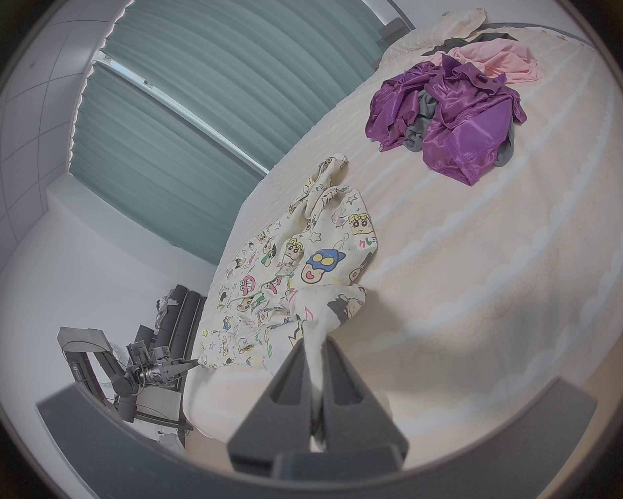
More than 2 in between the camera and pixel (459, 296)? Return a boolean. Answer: True
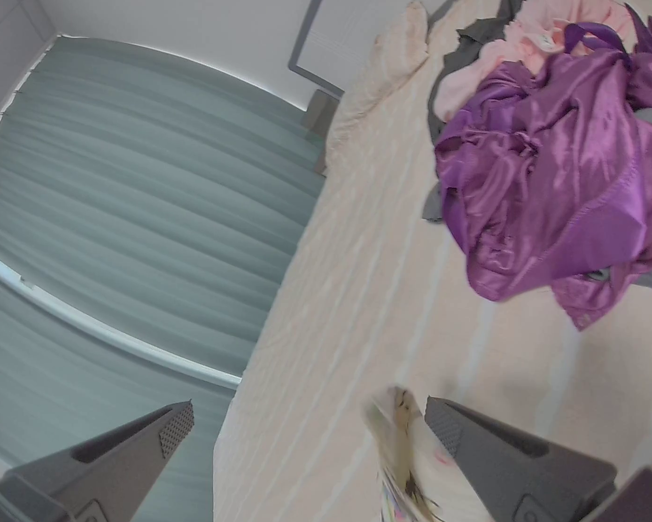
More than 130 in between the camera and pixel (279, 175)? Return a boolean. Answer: False
